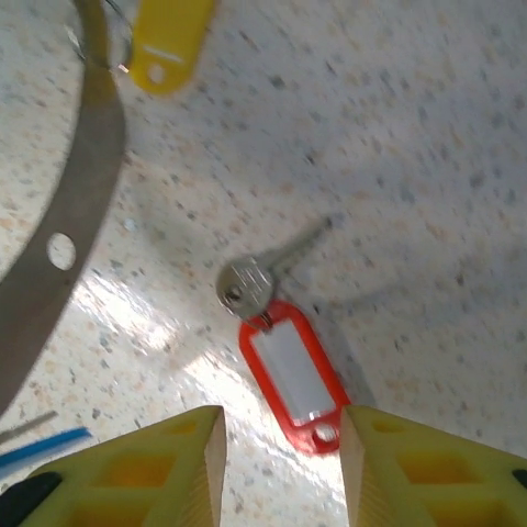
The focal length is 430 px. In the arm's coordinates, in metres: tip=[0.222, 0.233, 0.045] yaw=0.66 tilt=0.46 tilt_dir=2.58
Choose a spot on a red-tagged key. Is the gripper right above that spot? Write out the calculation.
Red-tagged key: at (288, 361)
Going straight down, the gripper lands at: (301, 381)
Offset right in the picture ≈ -0.004 m
Offset up in the picture ≈ 0.006 m
Picture right, in the arm's axes = (cos(yaw), sin(yaw)) = (cos(0.66), sin(0.66)) = (0.790, 0.613)
Picture up, in the arm's axes = (-sin(yaw), cos(yaw)) = (-0.613, 0.790)
Move = offset right × picture right + offset up × picture up = -0.004 × (0.790, 0.613) + 0.006 × (-0.613, 0.790) = (-0.007, 0.002) m
Target = tip + move = (0.222, 0.233) + (-0.007, 0.002) = (0.215, 0.235) m
Length of the move = √((-0.007)² + 0.002²) = 0.007 m
Lined up (within 0.02 m)? 0.007 < 0.02, so yes
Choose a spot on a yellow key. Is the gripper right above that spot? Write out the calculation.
Yellow key: at (170, 26)
Going straight down, the gripper lands at: (301, 381)
Offset right in the picture ≈ -0.038 m
Offset up in the picture ≈ 0.107 m
Picture right, in the arm's axes = (cos(yaw), sin(yaw)) = (cos(0.66), sin(0.66)) = (0.790, 0.613)
Picture up, in the arm's axes = (-sin(yaw), cos(yaw)) = (-0.613, 0.790)
Move = offset right × picture right + offset up × picture up = -0.038 × (0.790, 0.613) + 0.107 × (-0.613, 0.790) = (-0.096, 0.061) m
Target = tip + move = (0.222, 0.233) + (-0.096, 0.061) = (0.126, 0.294) m
Length of the move = √((-0.096)² + 0.061²) = 0.114 m
Lined up (within 0.02 m)? 0.114 ≥ 0.02, so no
